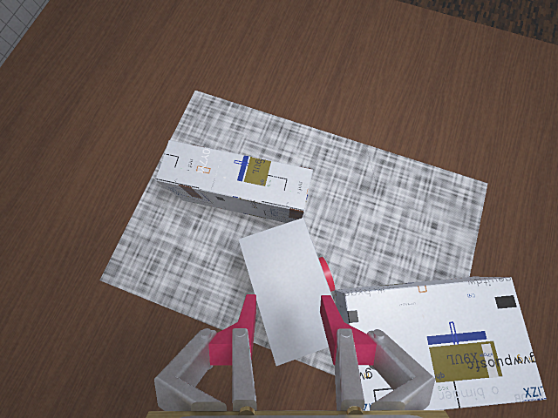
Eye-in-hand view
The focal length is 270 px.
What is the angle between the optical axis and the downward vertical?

14 degrees.

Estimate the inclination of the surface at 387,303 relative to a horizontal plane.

0 degrees.

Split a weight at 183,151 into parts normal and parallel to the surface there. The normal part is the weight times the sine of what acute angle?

90 degrees.

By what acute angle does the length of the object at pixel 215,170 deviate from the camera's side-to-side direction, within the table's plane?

13 degrees.

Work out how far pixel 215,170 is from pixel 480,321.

27.9 centimetres.

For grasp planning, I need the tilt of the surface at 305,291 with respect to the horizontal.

0 degrees.

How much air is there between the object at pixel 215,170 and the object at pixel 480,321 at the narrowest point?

8.2 centimetres.

